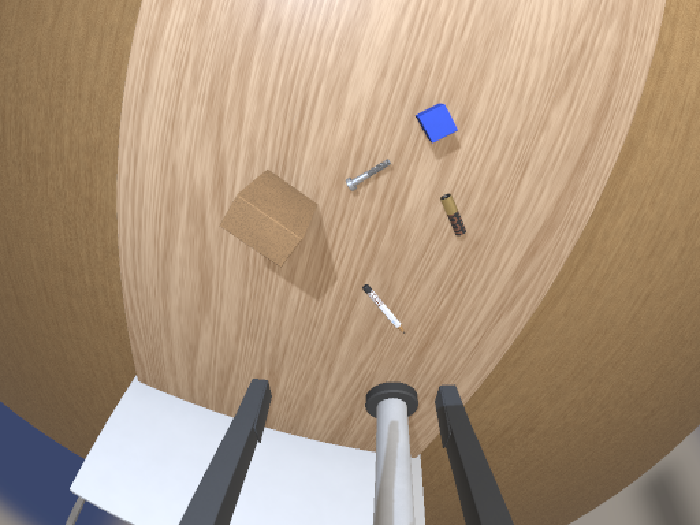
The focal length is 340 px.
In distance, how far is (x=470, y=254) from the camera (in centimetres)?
40.7

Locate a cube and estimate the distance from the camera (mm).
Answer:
(436,122), 306 mm

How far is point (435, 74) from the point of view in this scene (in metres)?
0.308

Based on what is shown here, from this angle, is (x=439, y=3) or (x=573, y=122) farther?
(x=573, y=122)

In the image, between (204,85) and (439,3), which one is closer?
(439,3)

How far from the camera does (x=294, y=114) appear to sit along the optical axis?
33.8 centimetres

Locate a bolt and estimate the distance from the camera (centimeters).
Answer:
(365, 175), 35.7 centimeters

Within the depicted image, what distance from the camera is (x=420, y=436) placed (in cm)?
60.4

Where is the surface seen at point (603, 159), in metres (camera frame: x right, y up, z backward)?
(0.320, 0.130, -0.329)

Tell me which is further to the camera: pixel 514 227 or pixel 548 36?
pixel 514 227

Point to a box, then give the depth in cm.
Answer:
[270, 216], 29.4 cm

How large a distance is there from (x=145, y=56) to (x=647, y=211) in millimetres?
1726

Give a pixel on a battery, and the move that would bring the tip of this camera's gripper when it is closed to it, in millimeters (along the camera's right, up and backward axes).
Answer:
(453, 215), offset (116, 104, -246)

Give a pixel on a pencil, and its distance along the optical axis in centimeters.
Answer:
(382,306), 44.1 centimeters

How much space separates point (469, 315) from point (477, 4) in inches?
15.50

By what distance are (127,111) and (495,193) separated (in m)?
0.469

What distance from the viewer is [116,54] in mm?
898

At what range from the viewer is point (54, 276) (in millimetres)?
1440

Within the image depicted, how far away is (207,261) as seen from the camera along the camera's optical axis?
43.5cm

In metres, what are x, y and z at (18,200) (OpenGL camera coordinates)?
(-1.849, 0.347, -1.211)

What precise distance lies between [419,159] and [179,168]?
28.8 cm

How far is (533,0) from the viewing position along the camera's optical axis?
0.825 ft
